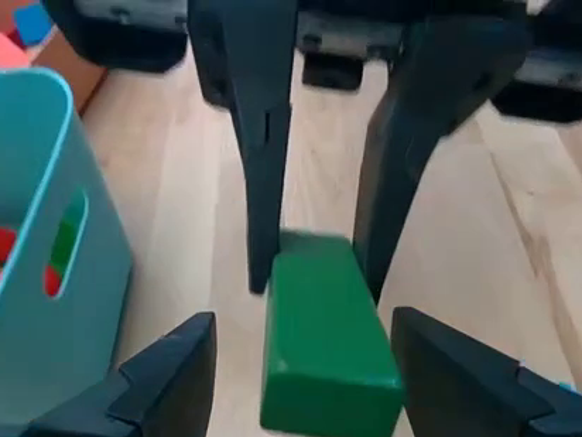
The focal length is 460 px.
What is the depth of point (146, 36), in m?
0.16
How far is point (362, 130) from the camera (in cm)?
33.9
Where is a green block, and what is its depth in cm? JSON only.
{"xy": [331, 398], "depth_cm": 7.7}
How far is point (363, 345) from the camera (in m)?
0.09
